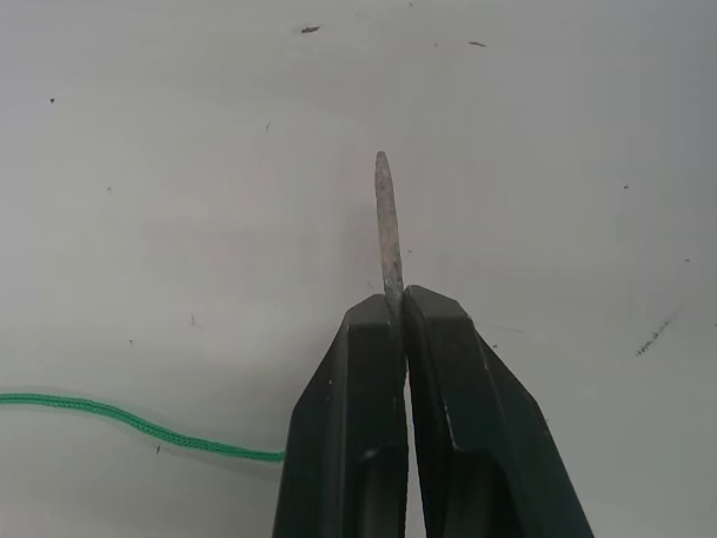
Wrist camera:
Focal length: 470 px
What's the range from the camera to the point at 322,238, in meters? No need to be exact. 0.14 m.
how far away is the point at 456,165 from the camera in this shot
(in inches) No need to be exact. 6 in.
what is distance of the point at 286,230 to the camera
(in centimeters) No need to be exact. 14 cm.
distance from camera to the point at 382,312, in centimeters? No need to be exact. 8 cm.
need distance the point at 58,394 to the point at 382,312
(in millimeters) 97 mm.
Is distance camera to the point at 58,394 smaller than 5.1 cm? No.
